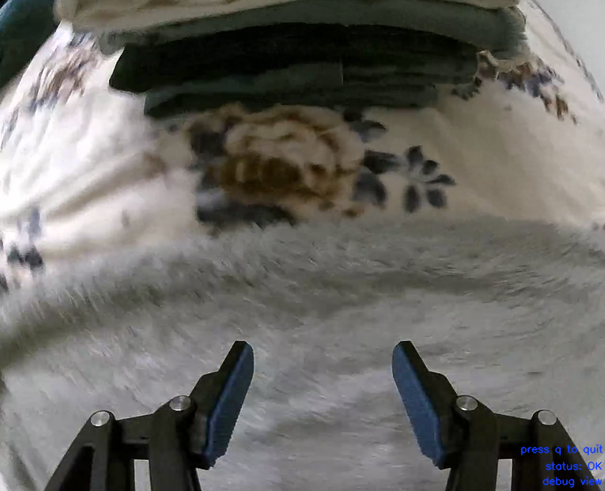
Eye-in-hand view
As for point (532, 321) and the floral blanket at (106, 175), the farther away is the floral blanket at (106, 175).
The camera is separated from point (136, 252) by 181 millimeters.
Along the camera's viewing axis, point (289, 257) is 177 millimeters out.
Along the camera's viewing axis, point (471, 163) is 192 millimeters out.
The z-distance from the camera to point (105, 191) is 193 millimeters.
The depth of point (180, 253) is 179 millimeters.
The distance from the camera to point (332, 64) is 175 millimeters.
